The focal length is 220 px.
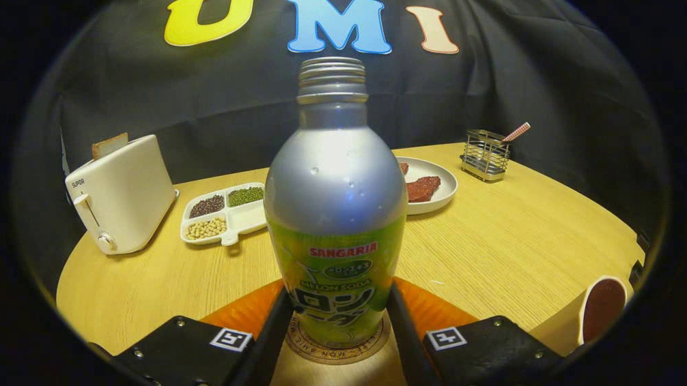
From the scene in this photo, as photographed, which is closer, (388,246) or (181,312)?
(388,246)

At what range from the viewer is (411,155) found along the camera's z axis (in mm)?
555

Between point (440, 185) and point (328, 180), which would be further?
point (440, 185)

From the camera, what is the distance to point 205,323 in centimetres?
6.8

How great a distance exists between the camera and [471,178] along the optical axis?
411mm

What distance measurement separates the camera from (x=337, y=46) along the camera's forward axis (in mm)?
540

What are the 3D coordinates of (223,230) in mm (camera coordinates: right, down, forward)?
(-164, 60, 273)

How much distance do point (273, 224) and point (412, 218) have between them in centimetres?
24.7

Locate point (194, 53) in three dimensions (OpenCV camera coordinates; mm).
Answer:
(-400, -435, 382)

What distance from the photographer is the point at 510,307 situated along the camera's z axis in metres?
0.14

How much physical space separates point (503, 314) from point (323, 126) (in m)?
0.23

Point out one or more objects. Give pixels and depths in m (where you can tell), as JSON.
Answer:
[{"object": "counter", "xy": [513, 246], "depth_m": 0.221}, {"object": "cup", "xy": [601, 309]}, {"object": "coaster", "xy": [338, 347], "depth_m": 0.127}, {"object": "bottle", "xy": [336, 212], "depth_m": 0.076}]

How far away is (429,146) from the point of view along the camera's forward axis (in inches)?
24.67

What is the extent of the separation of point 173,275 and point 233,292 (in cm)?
9.7

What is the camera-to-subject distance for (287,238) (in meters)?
0.08

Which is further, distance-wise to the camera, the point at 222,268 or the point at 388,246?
the point at 222,268

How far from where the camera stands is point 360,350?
0.13 meters

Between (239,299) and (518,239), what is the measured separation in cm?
32.4
